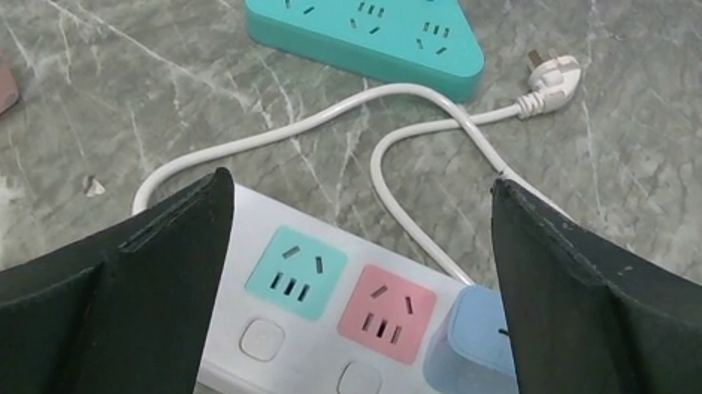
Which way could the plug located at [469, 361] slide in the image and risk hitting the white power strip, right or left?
Left
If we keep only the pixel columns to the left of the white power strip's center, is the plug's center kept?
No
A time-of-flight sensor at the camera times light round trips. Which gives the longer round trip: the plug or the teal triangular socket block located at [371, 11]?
The teal triangular socket block
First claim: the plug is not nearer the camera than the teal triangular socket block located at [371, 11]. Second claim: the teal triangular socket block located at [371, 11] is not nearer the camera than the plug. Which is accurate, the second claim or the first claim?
The second claim
